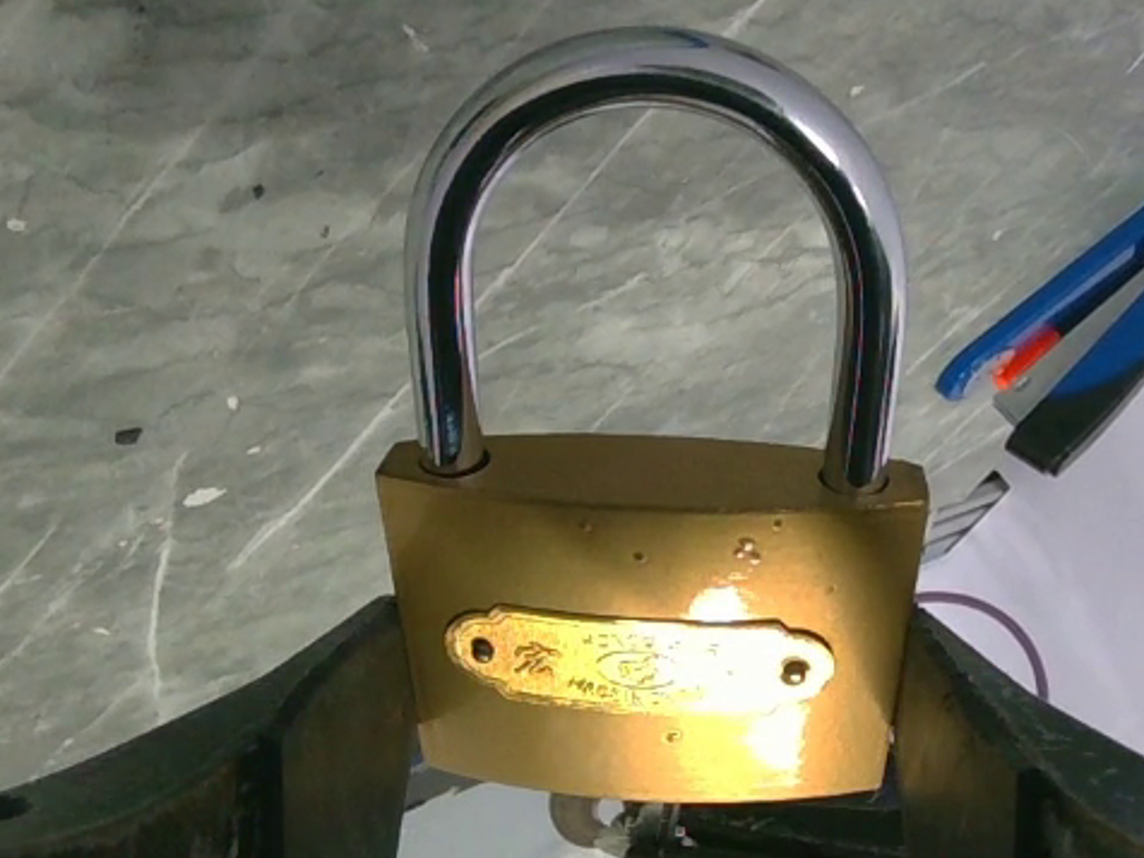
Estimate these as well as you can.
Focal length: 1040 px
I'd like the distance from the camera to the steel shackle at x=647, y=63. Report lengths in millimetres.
97 mm
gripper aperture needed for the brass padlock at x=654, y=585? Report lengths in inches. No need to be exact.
2 in
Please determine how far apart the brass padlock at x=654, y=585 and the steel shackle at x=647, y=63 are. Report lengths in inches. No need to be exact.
2 in
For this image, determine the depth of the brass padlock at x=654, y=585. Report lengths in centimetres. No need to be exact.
12 cm
